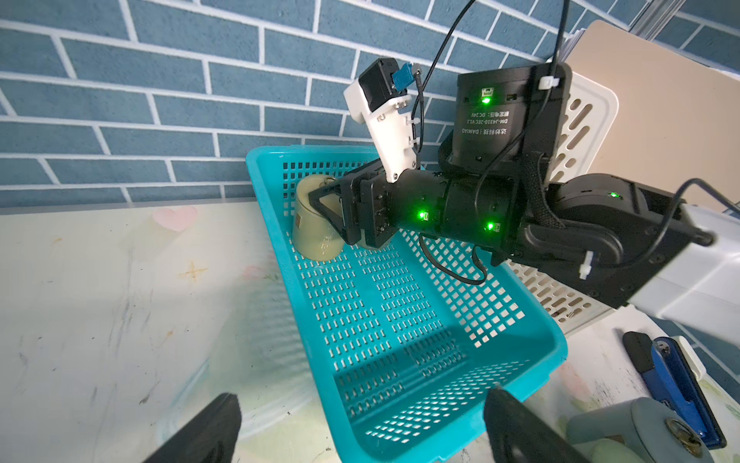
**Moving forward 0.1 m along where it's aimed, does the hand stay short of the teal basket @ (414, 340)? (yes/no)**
Yes

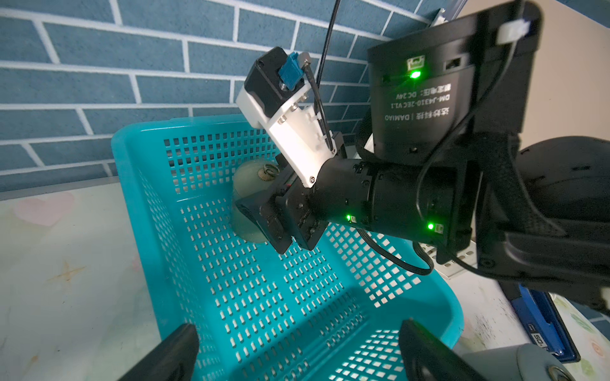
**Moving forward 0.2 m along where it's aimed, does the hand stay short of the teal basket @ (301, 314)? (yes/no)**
No

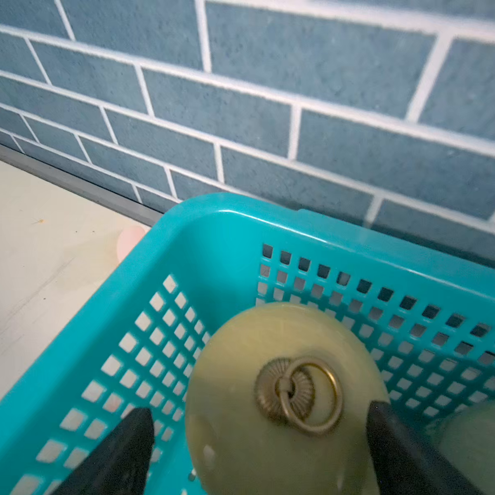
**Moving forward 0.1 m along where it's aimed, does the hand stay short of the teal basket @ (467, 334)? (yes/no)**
No

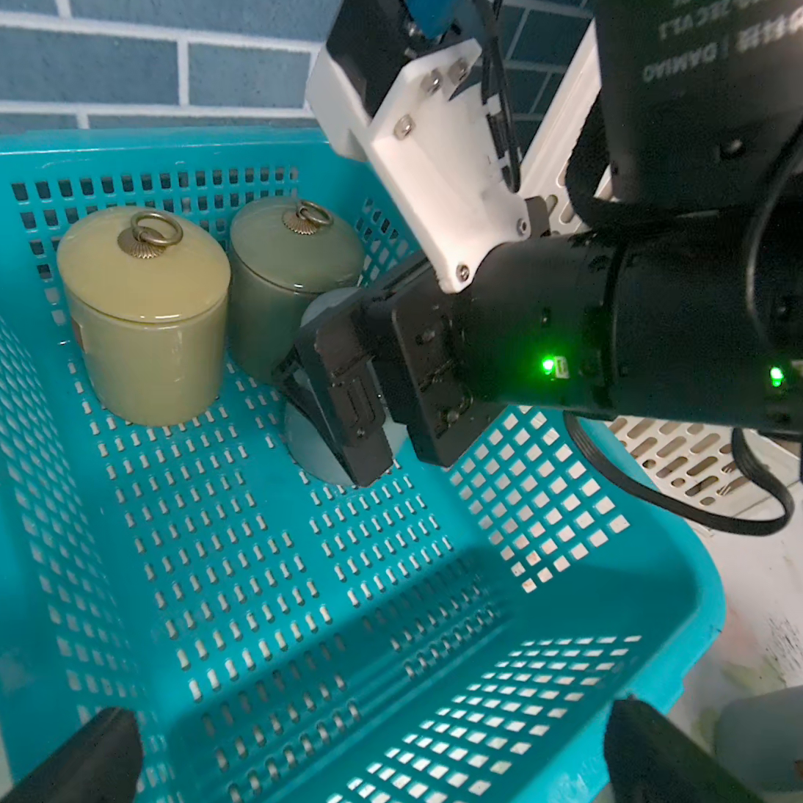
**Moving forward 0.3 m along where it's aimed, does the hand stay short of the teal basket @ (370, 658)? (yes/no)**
No

